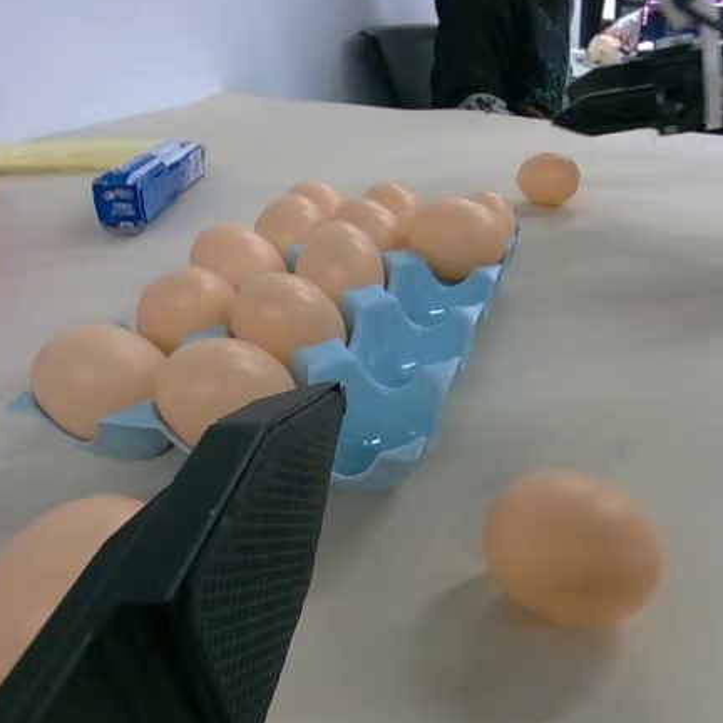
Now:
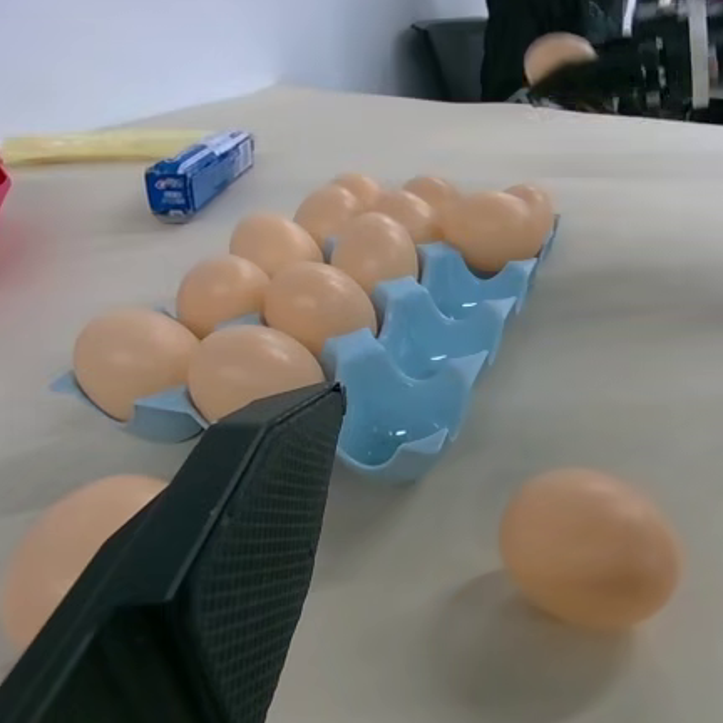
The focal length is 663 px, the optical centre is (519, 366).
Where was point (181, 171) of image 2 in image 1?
[130, 182]
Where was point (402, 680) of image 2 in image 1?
[393, 688]
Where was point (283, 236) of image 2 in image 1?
[245, 247]
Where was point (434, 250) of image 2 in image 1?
[399, 258]
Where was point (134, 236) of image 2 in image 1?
[83, 249]
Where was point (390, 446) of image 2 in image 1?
[366, 455]
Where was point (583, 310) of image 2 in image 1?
[548, 314]
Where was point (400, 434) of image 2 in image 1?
[375, 443]
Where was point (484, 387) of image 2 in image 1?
[455, 393]
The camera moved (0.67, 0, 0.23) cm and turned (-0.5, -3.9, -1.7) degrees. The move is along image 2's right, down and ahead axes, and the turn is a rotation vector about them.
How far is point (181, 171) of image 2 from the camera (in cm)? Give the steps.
In image 1: (130, 182)
Lens distortion: small
Without the rotation = (130, 182) rotated by (0.5, 3.9, 1.7) degrees = (193, 172)
Shift in x = 193 - 181 = 12 px
Pixels from centre = 193 - 519 = -326 px
Depth = (focal length · move right - pixels from centre · move ahead) / shift = (663 · 0.67 - (-326) · 0.23) / 12 = (444.21 - (-74.98)) / 12 = 519.19 / 12 = 43.3 cm
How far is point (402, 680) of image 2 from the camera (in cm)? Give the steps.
In image 1: (393, 688)
Lens distortion: small
Without the rotation = (393, 688) rotated by (0.5, 3.9, 1.7) degrees = (430, 674)
Shift in x = 430 - 402 = 28 px
Pixels from centre = 430 - 519 = -89 px
Depth = (focal length · move right - pixels from centre · move ahead) / shift = (663 · 0.67 - (-89) · 0.23) / 28 = (444.21 - (-20.47)) / 28 = 464.68 / 28 = 16.6 cm
